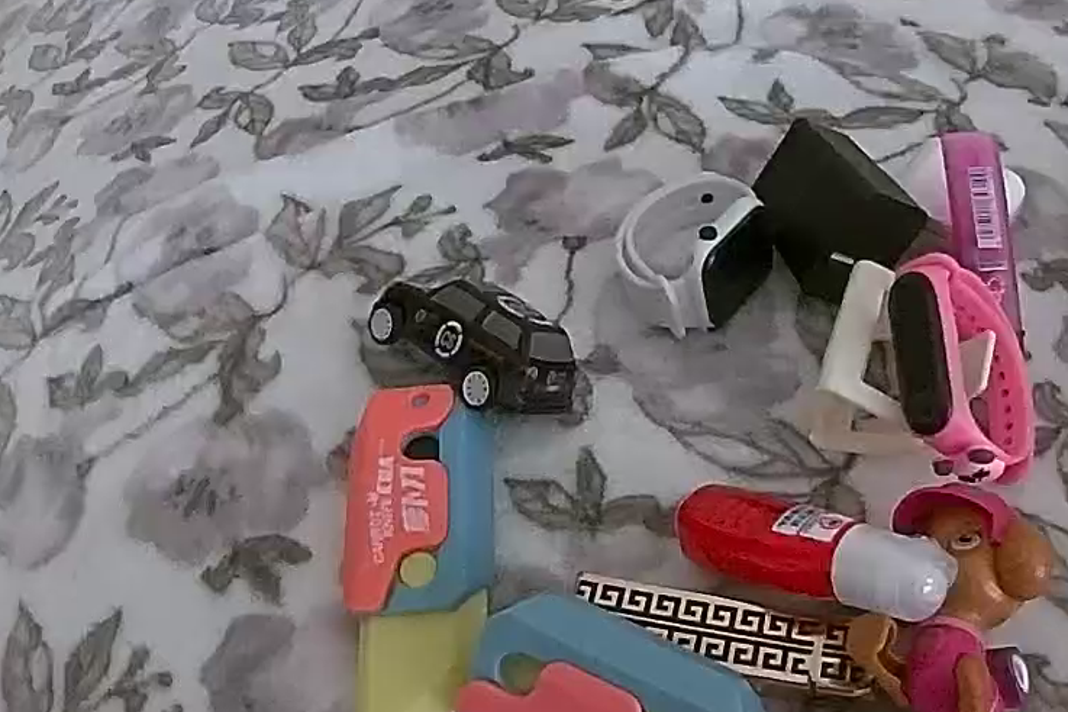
1. If this photo were printed on thin paper and viewed through the back against a light, would the black toy car appear to the left or right of the patterned bar?
right
2. Which direction should the black toy car be nudged, left or right, to bring it sideways toward the white watch seen at (693, 251) in the picture?
right
3. If I drag the toy dog straight toward the patterned bar, which way does it move in the image, left or right?
left
4. Reading across the image the way English is read, which one comes earlier, the white watch seen at (693, 251) or the toy dog?
the white watch
